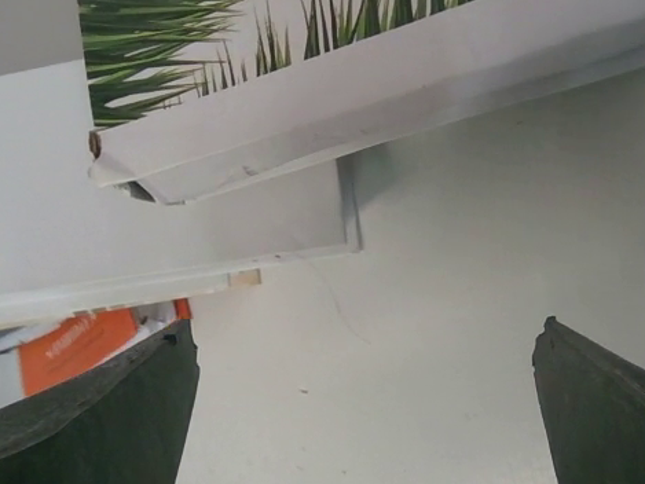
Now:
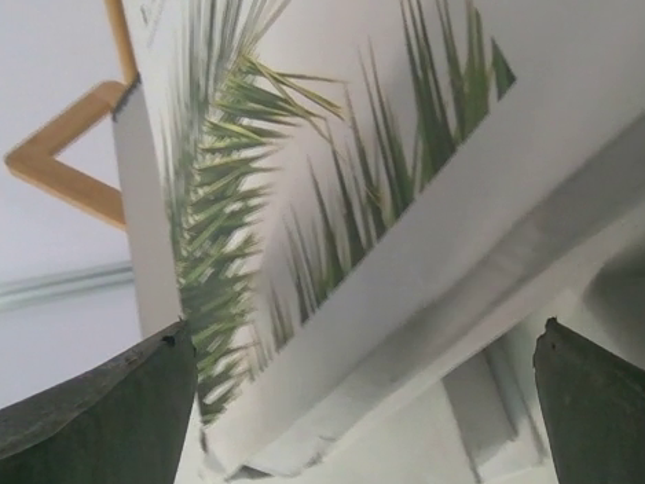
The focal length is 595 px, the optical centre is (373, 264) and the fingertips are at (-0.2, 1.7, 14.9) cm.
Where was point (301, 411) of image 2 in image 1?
[251, 136]
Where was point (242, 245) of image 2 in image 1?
out of view
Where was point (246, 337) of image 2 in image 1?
[206, 54]
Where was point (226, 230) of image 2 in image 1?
out of view
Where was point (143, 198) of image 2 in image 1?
out of view
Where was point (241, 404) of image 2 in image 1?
[175, 114]
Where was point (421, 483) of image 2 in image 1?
[288, 236]
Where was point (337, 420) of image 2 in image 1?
[277, 154]
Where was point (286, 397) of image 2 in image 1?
[246, 119]
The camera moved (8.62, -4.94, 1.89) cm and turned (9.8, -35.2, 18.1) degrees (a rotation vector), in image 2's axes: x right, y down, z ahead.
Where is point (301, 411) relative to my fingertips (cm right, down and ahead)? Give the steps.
In image 1: (251, 136)
Lens distortion: small
Without the rotation = (251, 136) rotated by (-9.8, 35.2, -18.1) degrees = (606, 222)
Shift in x = 606 - 301 = 305 px
Pixels from centre = 606 - 373 = 233 px
Depth = (focal length * move right - pixels from centre * move ahead) / shift = (595 * 8.62 - 233 * 1.89) / 305 = (5128.9 - 440.37) / 305 = 4688.53 / 305 = 15.4 cm
Right of the camera = (x - centre x) * depth / focal length = (301 - 373) * 15.4 / 595 = -1.9 cm
Down from the camera = (y - centre y) * depth / focal length = (411 - 264) * 15.4 / 595 = 3.8 cm
From the fingertips = (right, down, depth) - fingertips = (-1.9, 3.8, 15.4) - (-0.2, 1.7, 14.9) = (-1.7, 2.1, 0.5) cm
Between the fingers? maybe
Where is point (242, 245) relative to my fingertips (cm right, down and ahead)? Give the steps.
In image 1: out of view, so can't triangulate
Depth ≈ 16.3 cm
Right of the camera = (x - centre x) * depth / focal length = (242 - 373) * 16.3 / 595 = -3.6 cm
Down from the camera = (y - centre y) * depth / focal length = (245 - 264) * 16.3 / 595 = -0.5 cm
From the fingertips = (right, down, depth) - fingertips = (-3.6, -0.5, 16.3) - (-0.2, 1.7, 14.9) = (-3.4, -2.2, 1.4) cm
Between the fingers? no
